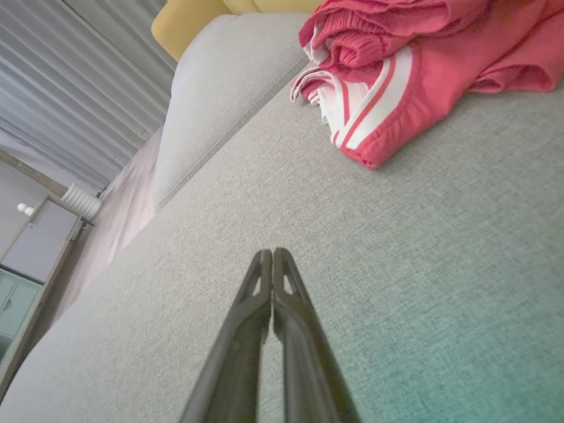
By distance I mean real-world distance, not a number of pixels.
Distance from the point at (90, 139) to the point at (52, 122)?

Roughly 40.6 centimeters.

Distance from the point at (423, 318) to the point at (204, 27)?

Roughly 279.9 centimeters.

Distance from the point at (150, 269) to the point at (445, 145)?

Roughly 28.1 centimeters.

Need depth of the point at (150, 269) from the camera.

Close to 29.7 centimeters.

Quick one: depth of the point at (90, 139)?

It's roughly 339.5 centimeters from the lens.

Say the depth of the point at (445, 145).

About 16.1 centimeters from the camera.

